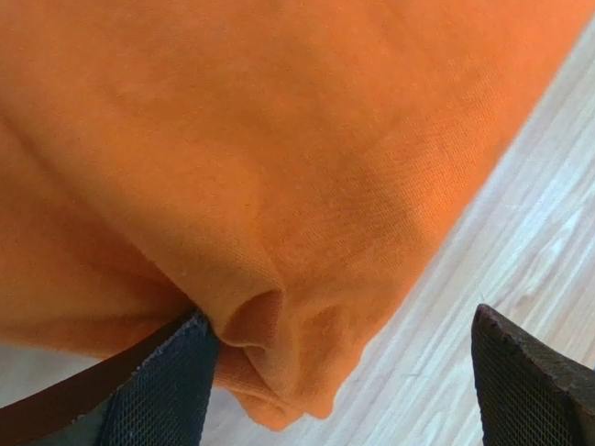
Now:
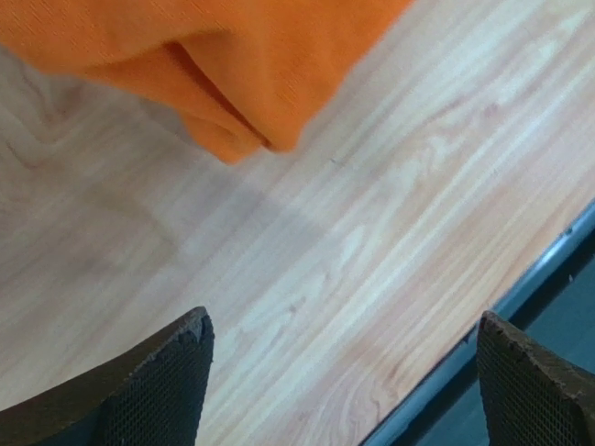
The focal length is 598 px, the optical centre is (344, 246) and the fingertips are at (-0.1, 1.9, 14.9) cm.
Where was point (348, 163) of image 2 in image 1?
[423, 373]
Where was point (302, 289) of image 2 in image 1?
out of view
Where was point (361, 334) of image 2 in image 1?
out of view
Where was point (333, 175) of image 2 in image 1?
[412, 385]
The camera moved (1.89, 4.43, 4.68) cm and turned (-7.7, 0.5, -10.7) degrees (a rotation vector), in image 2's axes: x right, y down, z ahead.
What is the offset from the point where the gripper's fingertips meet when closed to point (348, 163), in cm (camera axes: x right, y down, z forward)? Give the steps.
In image 1: (423, 373)
Lens distortion: small
With the camera's turn undone = (423, 373) rotated by (7.7, -0.5, 10.7) degrees = (399, 303)
Shift in y = 303 - 163 = 140 px
Pixels from centre = 303 - 246 = 57 px
Depth = (focal length × move down - pixels from centre × move ahead) / shift = (598 × 4.43 - 57 × 4.68) / 140 = (2649.14 - 266.76) / 140 = 2382.38 / 140 = 17.0 cm
Right of the camera = (x - centre x) × depth / focal length = (348 - 344) × 17.0 / 598 = 0.1 cm
Down from the camera = (y - centre y) × depth / focal length = (163 - 246) × 17.0 / 598 = -2.4 cm
Offset = (right, down, depth) - fingertips = (0.1, -2.4, 17.0) - (-0.1, 1.9, 14.9) = (0.2, -4.3, 2.1) cm
Between the fingers? no
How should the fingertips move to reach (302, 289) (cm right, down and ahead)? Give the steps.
In image 1: out of view, so can't triangulate
Depth ≈ 18.9 cm
Right of the camera = (x - centre x) × depth / focal length = (302 - 344) × 18.9 / 598 = -1.3 cm
Down from the camera = (y - centre y) × depth / focal length = (289 - 246) × 18.9 / 598 = 1.4 cm
Offset = (right, down, depth) - fingertips = (-1.3, 1.4, 18.9) - (-0.1, 1.9, 14.9) = (-1.2, -0.5, 4.0) cm
Between the fingers? no
